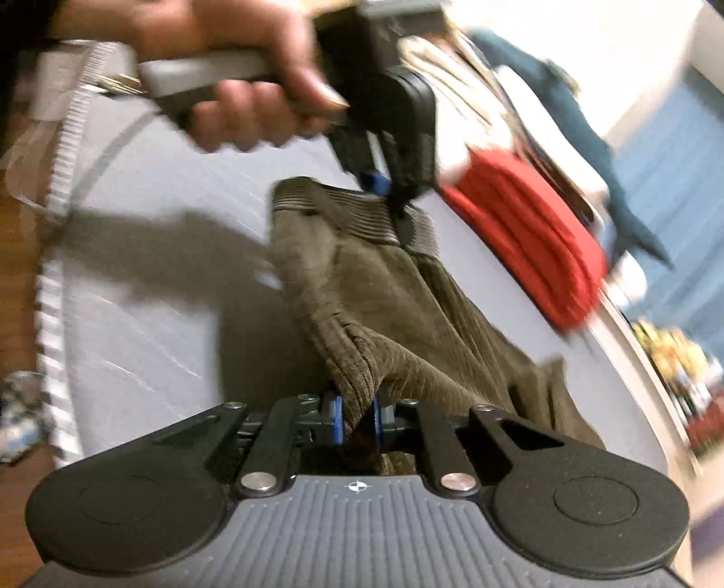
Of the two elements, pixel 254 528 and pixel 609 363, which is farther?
pixel 609 363

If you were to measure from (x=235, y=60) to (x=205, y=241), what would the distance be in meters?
0.174

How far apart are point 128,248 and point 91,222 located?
0.152ft

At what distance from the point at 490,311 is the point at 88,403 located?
1.921 ft

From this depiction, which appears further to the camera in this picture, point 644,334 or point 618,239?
point 644,334

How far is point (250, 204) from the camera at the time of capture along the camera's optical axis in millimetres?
361

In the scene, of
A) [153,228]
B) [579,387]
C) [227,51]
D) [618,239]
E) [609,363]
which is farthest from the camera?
[609,363]

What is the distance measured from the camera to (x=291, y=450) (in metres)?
0.070

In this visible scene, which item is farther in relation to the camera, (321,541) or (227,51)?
(227,51)

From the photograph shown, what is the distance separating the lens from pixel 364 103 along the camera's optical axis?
0.182m

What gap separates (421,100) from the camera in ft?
0.518

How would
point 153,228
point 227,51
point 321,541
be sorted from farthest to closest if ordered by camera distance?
point 153,228 → point 227,51 → point 321,541

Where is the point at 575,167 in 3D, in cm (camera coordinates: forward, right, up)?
(77.7, 62.9, 40.5)

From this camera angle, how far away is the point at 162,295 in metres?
0.219

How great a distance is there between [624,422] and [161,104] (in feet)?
3.760

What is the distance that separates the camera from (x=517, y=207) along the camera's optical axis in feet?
2.640

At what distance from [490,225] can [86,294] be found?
3.029 ft

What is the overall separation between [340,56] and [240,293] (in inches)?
7.68

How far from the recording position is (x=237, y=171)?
1.299 feet

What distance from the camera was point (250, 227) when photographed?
33.5 cm

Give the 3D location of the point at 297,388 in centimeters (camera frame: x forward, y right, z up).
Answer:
(24.0, -4.4, -6.0)

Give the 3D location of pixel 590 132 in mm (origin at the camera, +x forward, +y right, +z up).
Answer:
(827, 775, 582)

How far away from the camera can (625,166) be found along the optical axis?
1.358 meters
